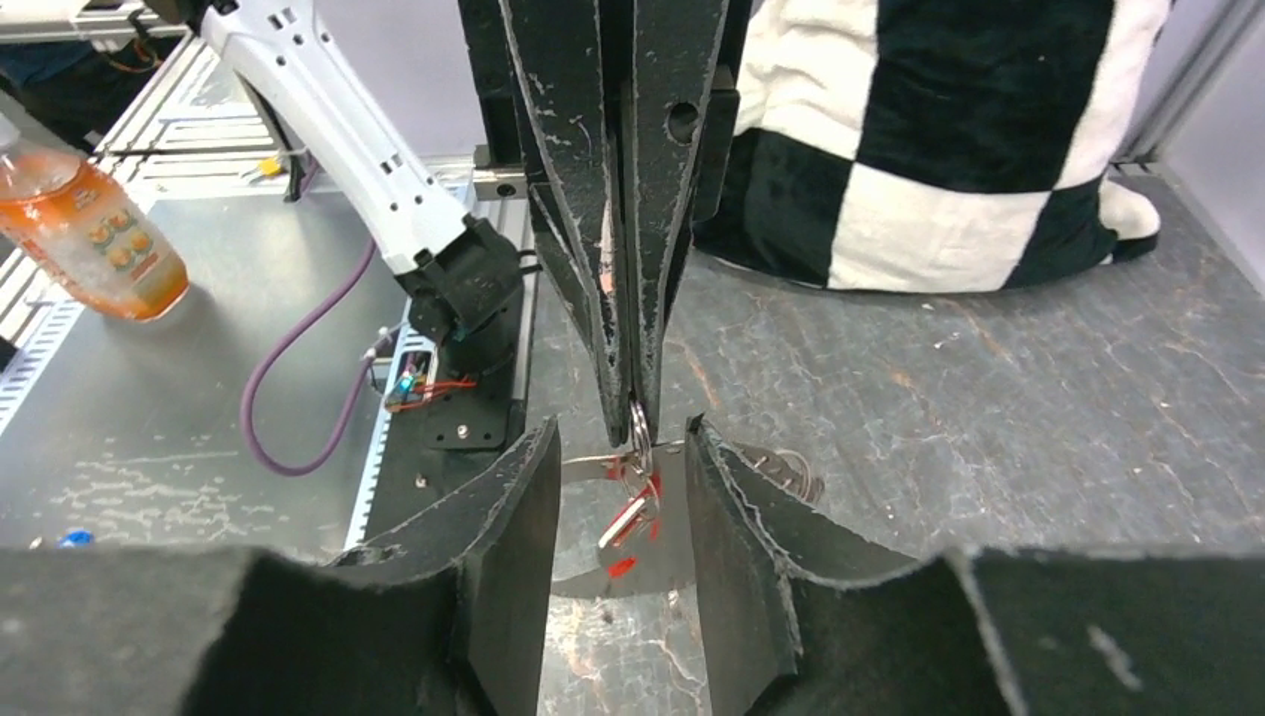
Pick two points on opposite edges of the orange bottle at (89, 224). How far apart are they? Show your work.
Physical span ≈ 10.3 cm
Endpoints: (46, 272), (122, 188)
Span in the image = sqrt((122 - 46)^2 + (272 - 188)^2) = 113 px
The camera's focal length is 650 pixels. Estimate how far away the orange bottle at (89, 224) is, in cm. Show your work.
Depth = focal length * physical span / span in the image = 650 * 10.3 / 113 = 59.2 cm
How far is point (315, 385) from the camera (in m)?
0.588
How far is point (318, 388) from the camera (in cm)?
58.7
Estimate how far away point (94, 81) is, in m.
1.208
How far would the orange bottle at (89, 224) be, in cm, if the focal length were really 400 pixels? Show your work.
Depth = focal length * physical span / span in the image = 400 * 10.3 / 113 = 36.5 cm
